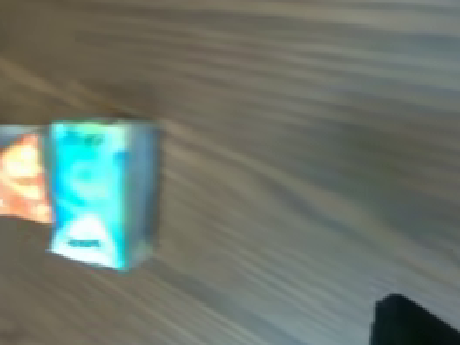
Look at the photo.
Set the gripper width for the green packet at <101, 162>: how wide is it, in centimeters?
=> 5.4
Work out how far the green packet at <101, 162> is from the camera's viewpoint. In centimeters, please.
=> 27.8
